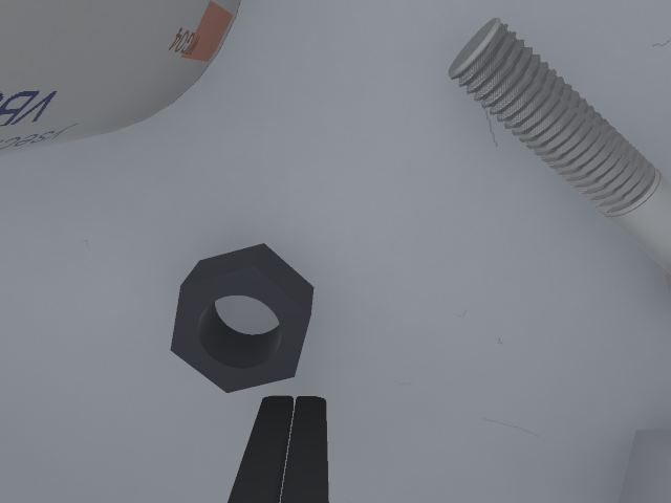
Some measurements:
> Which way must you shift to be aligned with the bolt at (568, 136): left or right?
Right
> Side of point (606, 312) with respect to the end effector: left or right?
Right
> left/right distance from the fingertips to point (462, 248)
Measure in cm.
Right by 4 cm
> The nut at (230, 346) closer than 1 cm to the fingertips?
No
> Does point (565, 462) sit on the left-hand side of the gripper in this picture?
No
